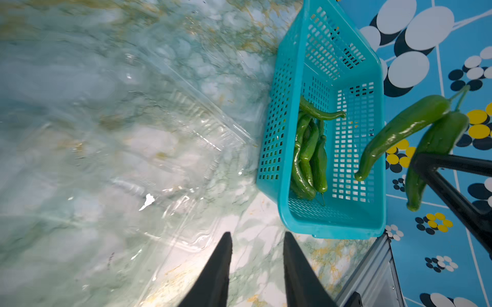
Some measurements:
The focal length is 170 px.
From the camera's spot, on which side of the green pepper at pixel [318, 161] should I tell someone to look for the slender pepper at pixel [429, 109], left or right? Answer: Right.
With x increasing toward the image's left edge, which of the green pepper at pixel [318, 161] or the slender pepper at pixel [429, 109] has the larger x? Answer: The green pepper.
